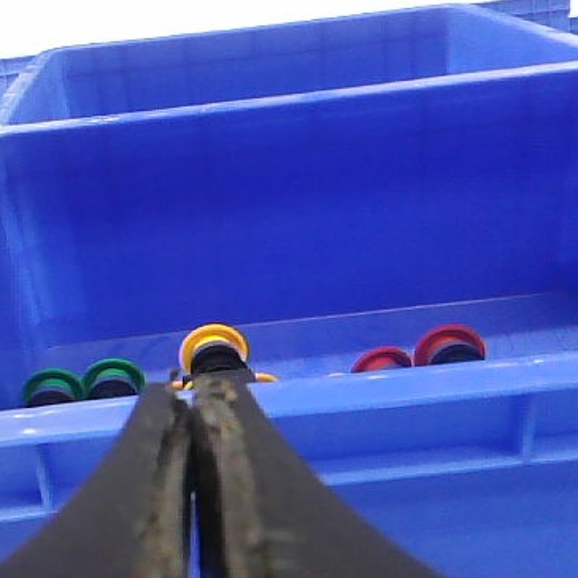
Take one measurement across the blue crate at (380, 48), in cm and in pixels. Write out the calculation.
Real span ≈ 43.2 cm
Opposite edges: (8, 90), (549, 29)
Span in the image = √((549 - 8)² + (90 - 29)²) = 544 px
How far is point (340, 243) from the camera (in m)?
0.530
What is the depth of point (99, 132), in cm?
49.2
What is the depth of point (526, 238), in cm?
53.4
